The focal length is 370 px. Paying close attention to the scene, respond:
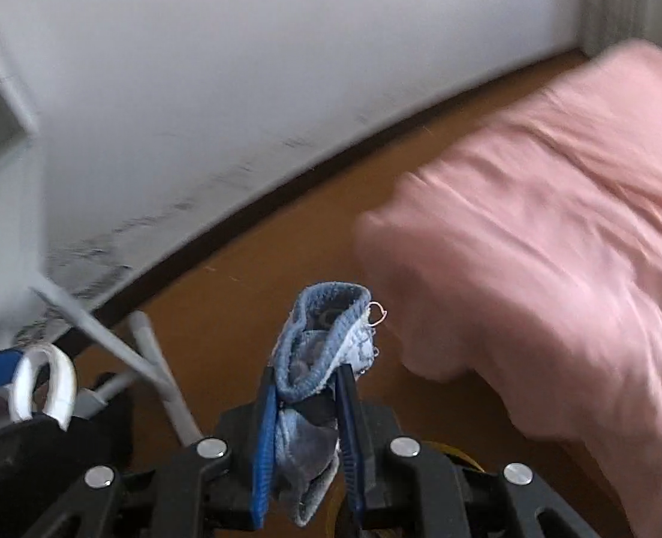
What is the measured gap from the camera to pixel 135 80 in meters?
0.66

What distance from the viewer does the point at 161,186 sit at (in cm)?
85.8

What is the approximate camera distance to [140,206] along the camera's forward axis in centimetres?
84.9

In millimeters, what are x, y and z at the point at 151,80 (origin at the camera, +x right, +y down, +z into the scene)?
(-395, -434, 681)

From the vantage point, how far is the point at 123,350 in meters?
0.67

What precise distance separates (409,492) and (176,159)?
934 mm

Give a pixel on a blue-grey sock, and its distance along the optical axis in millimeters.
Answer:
(328, 339), 120 millimeters

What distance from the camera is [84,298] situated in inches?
34.27

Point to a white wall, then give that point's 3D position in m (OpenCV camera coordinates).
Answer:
(246, 47), at (-0.199, -0.551, 0.776)

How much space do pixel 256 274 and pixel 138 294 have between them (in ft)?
1.20

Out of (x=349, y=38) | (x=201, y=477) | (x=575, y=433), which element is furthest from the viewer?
(x=349, y=38)

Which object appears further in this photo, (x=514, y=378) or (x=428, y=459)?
(x=514, y=378)

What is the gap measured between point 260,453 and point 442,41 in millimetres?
1454

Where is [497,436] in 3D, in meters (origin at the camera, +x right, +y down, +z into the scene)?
(0.358, 0.346, 0.664)

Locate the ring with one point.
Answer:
(56, 376)

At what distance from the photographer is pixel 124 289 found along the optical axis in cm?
94.1

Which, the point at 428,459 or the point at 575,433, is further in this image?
the point at 575,433

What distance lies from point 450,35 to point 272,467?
1494 mm

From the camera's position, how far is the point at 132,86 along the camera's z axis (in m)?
0.66

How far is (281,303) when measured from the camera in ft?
3.10
